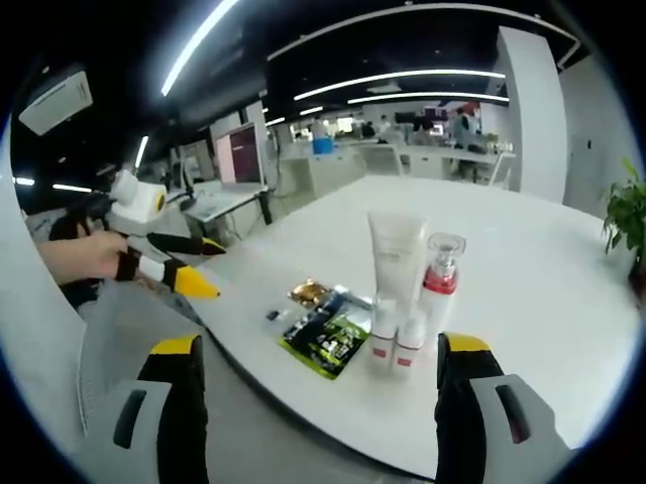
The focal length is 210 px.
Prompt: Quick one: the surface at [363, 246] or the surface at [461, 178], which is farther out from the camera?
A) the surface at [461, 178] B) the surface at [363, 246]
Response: A

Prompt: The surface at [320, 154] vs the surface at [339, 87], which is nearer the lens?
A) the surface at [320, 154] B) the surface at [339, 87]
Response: A

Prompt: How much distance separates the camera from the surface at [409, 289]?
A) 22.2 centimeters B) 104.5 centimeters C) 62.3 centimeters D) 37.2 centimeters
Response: A

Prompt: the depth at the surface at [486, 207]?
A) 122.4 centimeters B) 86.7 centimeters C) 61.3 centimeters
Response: C

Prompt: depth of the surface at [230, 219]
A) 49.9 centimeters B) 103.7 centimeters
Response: B

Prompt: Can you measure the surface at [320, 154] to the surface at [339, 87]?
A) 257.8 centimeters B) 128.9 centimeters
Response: A

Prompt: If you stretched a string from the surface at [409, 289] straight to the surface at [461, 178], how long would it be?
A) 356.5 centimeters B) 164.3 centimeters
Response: A

